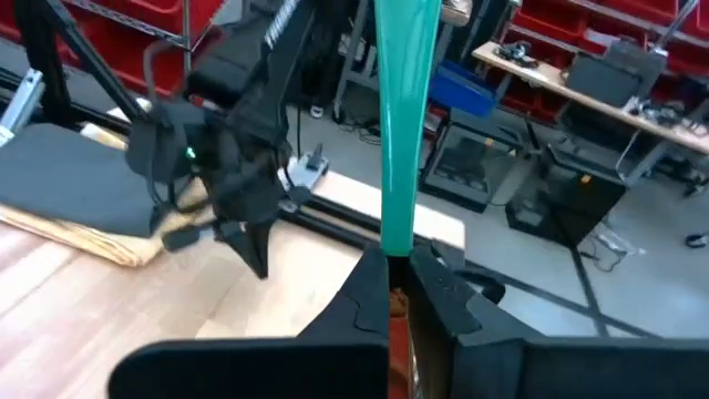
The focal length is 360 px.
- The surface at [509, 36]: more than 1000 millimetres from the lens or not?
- yep
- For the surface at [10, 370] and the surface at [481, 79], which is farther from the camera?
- the surface at [481, 79]
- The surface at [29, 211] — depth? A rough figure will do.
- 471 millimetres
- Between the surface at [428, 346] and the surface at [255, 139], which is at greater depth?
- the surface at [255, 139]
